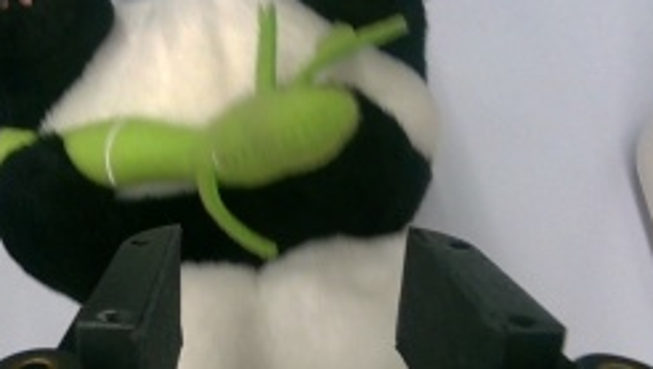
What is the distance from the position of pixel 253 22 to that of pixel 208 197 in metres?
0.052

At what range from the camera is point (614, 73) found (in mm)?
313

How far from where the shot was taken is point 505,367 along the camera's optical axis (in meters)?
0.075

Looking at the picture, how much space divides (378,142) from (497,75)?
0.169 m

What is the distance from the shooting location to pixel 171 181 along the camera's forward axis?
146 mm

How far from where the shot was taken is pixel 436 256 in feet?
0.317

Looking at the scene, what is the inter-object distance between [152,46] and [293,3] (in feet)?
0.137

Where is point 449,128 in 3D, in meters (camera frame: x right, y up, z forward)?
(0.057, 0.026, 0.291)

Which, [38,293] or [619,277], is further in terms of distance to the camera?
[619,277]

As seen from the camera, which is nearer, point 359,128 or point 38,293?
point 359,128

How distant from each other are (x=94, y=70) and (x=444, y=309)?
4.72 inches

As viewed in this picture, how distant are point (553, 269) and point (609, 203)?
0.143ft

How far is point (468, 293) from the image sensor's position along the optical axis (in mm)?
85

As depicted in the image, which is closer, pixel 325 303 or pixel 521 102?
pixel 325 303

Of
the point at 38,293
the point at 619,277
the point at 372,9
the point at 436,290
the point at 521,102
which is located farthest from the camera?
the point at 521,102

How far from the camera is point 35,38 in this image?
15.2 centimetres

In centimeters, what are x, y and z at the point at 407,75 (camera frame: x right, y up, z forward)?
(2.3, 3.1, 17.6)

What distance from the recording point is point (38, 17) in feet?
0.496

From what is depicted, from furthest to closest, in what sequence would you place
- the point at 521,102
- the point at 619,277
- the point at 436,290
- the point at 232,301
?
the point at 521,102
the point at 619,277
the point at 232,301
the point at 436,290

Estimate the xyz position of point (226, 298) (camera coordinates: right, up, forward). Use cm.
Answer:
(-2.6, -3.0, 14.7)

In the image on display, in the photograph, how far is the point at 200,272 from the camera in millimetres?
149

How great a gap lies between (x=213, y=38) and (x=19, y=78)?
5.6cm

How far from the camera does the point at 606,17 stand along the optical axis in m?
0.326
